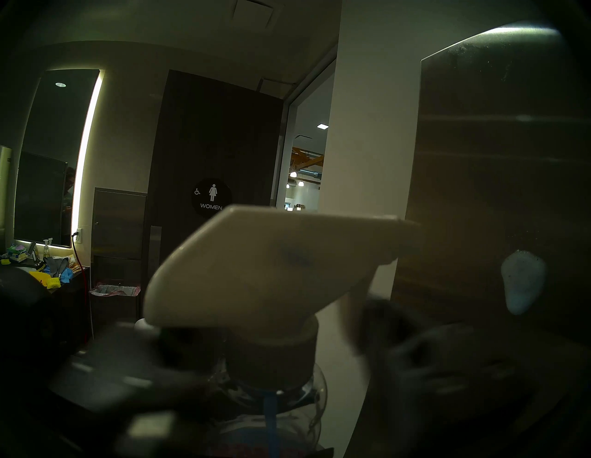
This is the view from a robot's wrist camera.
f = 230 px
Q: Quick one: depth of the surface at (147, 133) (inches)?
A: I'd say 61.2 inches.
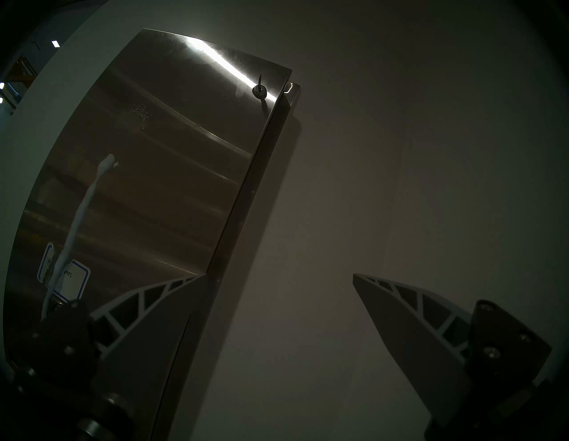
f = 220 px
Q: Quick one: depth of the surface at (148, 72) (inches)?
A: I'd say 12.0 inches.
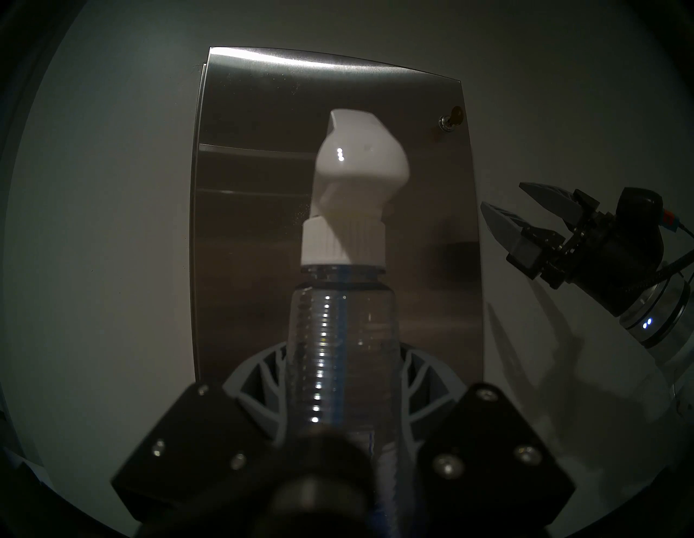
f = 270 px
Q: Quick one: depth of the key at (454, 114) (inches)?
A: I'd say 10.9 inches.
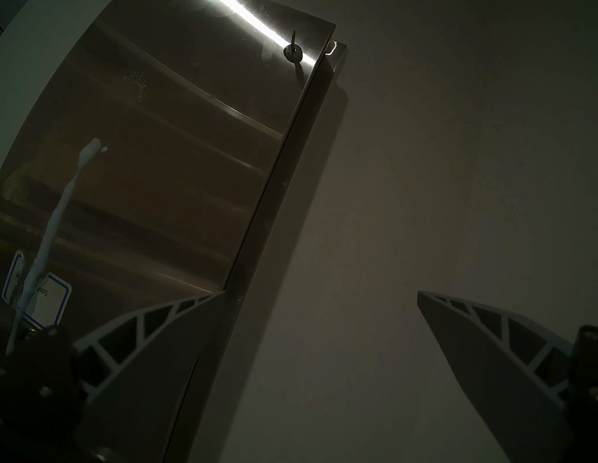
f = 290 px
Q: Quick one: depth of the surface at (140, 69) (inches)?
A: I'd say 11.9 inches.
